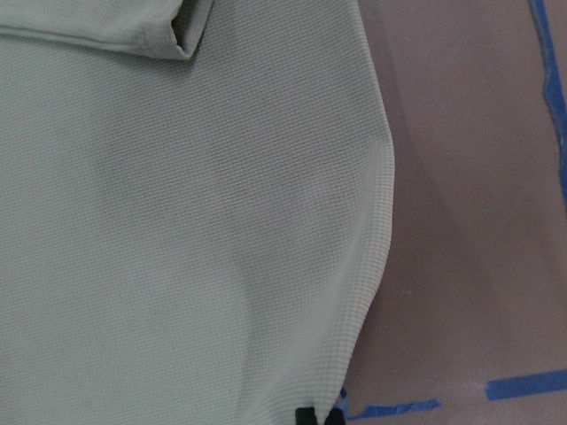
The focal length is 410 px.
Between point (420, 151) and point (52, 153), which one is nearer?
point (420, 151)

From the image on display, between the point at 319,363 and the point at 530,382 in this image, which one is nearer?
the point at 319,363

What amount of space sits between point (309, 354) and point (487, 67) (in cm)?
16.7

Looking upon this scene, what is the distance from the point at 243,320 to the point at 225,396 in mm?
43

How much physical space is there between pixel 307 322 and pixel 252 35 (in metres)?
0.15

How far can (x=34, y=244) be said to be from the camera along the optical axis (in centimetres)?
23.6

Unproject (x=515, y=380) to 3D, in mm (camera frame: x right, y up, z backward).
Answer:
(117, -86, -208)

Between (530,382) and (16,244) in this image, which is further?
(16,244)

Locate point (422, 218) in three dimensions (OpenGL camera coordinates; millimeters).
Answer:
(71, -4, -213)

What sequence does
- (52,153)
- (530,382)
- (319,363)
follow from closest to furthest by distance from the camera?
(319,363), (530,382), (52,153)

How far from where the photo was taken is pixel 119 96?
228 millimetres

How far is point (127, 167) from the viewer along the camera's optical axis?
0.750ft

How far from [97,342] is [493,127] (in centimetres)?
24.3

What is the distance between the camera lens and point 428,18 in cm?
21.2

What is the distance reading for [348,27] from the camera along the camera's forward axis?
21.1 centimetres

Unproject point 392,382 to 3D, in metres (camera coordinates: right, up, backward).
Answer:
(0.056, -0.090, -0.215)

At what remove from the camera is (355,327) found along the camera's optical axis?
0.17 m

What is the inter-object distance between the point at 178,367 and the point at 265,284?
67mm

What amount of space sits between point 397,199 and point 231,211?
88 millimetres

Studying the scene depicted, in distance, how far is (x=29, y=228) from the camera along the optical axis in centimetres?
23.6

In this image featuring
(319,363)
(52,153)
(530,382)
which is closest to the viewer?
(319,363)

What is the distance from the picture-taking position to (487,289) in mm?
209

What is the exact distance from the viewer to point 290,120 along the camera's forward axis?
0.719ft
